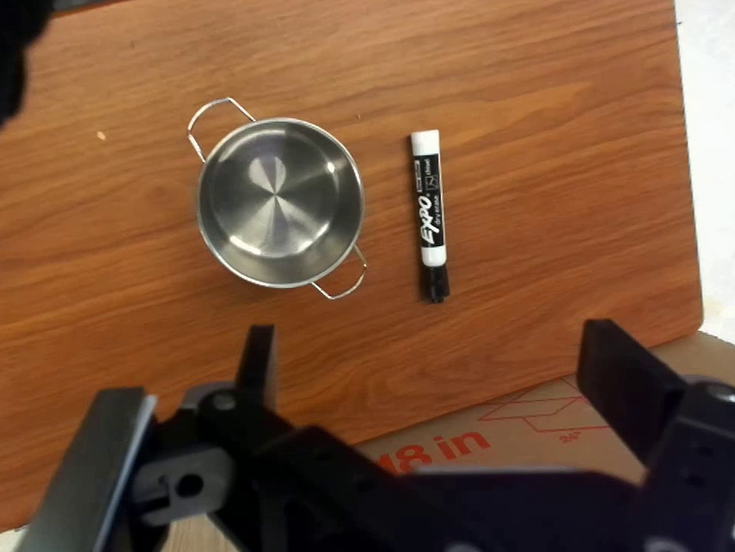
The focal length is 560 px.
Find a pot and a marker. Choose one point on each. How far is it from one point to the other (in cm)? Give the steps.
Pot: at (281, 202), depth ≈ 38.8 cm
Marker: at (429, 207), depth ≈ 39.4 cm
Gap across the image ≈ 10.4 cm
Depth gap = 39.4 − 38.8 = 0.6 cm
Total distance = √(gap across the image² + depth gap²) = √(10.4² + 0.6²) = 10.4 cm
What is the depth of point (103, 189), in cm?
37.4
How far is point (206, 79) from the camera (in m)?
0.370
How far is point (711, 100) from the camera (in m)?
0.426
